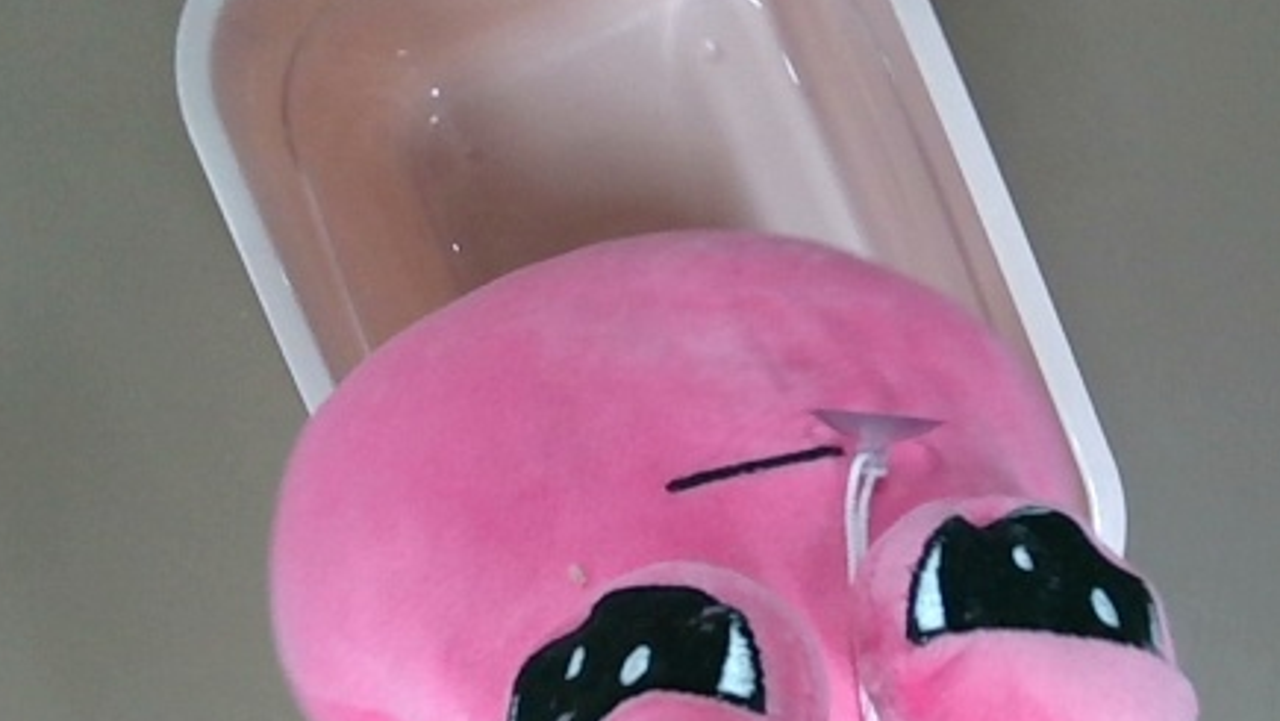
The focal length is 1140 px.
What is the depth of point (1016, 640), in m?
0.16
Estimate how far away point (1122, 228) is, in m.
0.51
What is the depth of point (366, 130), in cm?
48.4
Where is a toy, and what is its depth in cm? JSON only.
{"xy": [690, 531], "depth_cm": 19.6}
